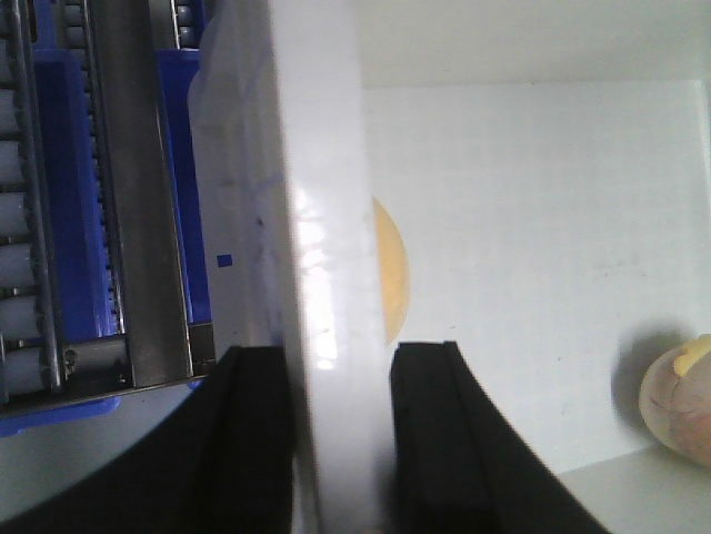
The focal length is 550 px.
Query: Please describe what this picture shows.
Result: The picture shows a long, pale object between dark gripper fingers, above a white surface with a yellowish round item and a pinkish-brown rounded object, beside a metal framework with grey rollers and blue parts on the left.
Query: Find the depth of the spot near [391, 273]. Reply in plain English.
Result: 262 mm from the camera.
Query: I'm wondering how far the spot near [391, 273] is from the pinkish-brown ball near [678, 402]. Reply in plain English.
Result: About 185 mm, straight-line.
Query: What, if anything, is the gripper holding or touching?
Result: The dark gripper fingers appear to be on either side of a long, pale object that extends up through the image.
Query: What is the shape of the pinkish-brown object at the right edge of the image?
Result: Rounded, like a ball
